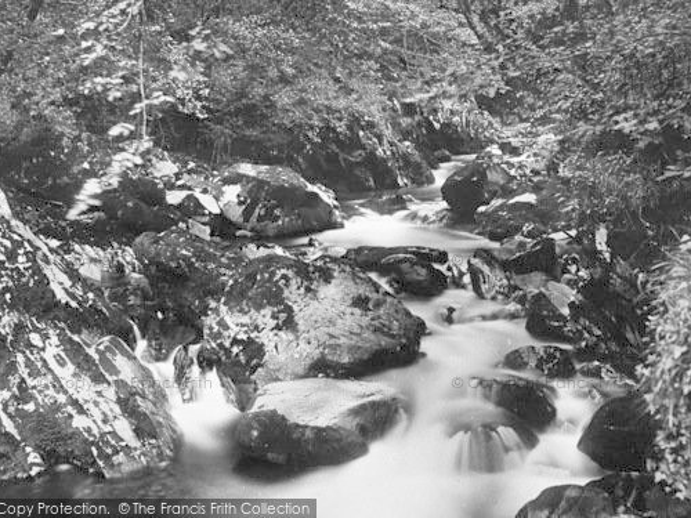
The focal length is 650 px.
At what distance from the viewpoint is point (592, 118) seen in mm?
7346

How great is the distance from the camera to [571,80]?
7.50 m

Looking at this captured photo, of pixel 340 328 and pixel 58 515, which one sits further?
pixel 340 328

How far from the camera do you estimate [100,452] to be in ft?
20.4

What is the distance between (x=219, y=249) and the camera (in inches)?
387

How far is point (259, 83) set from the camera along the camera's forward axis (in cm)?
1271

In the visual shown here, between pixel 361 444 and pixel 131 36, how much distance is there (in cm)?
584

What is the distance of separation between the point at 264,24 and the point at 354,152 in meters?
6.47

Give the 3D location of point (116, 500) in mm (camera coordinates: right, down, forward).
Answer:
(-2042, 2160, 5879)

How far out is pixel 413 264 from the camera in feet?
34.1

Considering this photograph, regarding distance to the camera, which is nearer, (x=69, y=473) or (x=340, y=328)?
(x=69, y=473)

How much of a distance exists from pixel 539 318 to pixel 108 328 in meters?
5.39

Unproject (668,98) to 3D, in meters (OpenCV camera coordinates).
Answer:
(3.26, -1.62, 6.57)

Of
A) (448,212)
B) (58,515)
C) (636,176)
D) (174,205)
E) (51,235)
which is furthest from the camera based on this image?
(448,212)

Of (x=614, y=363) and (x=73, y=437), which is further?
(x=614, y=363)

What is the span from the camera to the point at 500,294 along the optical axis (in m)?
9.81

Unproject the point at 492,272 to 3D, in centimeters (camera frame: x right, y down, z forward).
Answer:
(227, 21, 1008)

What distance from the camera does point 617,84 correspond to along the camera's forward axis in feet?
22.5

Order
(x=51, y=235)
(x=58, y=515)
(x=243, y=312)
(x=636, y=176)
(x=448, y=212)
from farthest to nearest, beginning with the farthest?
(x=448, y=212), (x=51, y=235), (x=243, y=312), (x=636, y=176), (x=58, y=515)

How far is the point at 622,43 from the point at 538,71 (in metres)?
1.35

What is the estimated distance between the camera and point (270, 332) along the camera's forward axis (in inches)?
312

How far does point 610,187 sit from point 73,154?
8715 mm

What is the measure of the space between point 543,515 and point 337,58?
9.13 metres
